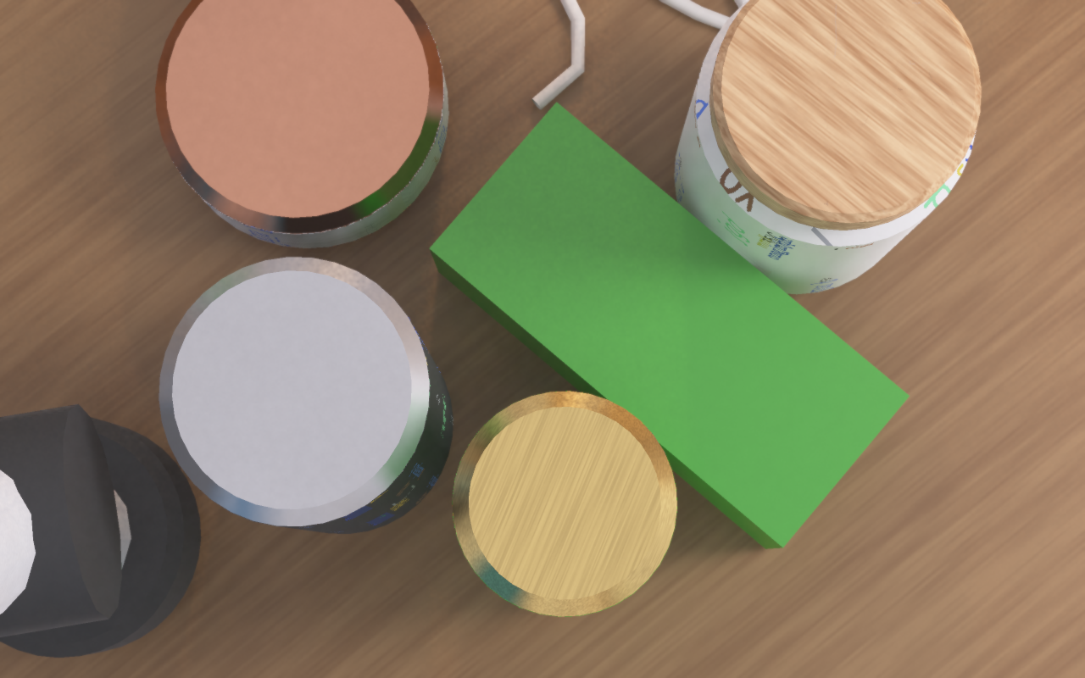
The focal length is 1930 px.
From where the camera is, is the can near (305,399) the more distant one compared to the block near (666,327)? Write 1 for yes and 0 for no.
0
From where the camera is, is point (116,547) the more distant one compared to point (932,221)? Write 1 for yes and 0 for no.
0
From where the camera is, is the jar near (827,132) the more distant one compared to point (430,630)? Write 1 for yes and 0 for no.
0
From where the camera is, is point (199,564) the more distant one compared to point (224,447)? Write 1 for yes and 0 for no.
1
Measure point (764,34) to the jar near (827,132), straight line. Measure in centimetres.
2.9cm
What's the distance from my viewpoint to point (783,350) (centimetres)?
54.6cm
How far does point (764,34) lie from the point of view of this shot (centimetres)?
48.4cm
